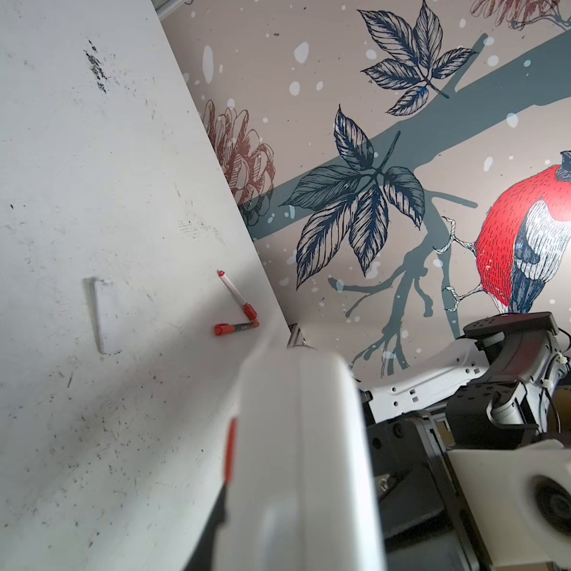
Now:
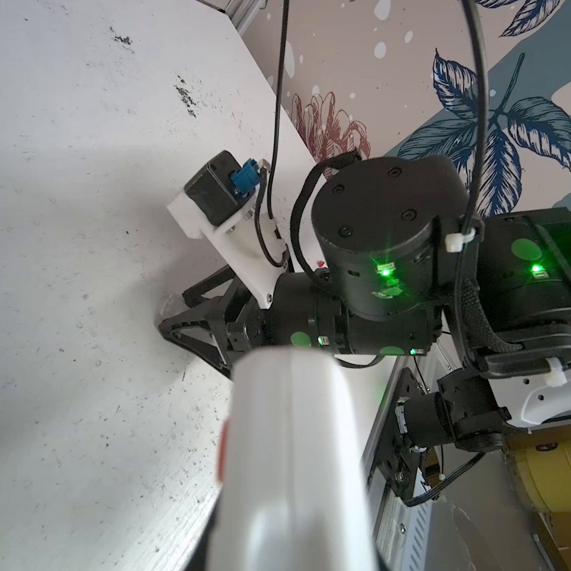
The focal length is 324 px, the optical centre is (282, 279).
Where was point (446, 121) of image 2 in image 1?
[340, 167]
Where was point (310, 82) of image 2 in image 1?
[226, 94]
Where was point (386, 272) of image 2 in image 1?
moved
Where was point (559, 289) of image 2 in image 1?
moved
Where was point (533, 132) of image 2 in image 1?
[399, 194]
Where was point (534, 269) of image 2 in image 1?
moved
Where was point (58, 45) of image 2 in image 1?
out of view
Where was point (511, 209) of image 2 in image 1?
[378, 250]
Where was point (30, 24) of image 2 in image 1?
out of view
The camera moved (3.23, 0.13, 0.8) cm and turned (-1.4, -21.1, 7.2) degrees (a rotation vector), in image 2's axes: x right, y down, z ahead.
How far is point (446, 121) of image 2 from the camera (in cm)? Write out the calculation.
In image 1: (340, 167)
Lens distortion: small, but non-square pixels can throw off triangulation
Estimated depth: about 58.6 cm
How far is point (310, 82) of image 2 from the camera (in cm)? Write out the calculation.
In image 1: (226, 94)
Lens distortion: small, but non-square pixels can throw off triangulation
Estimated depth: about 68.8 cm
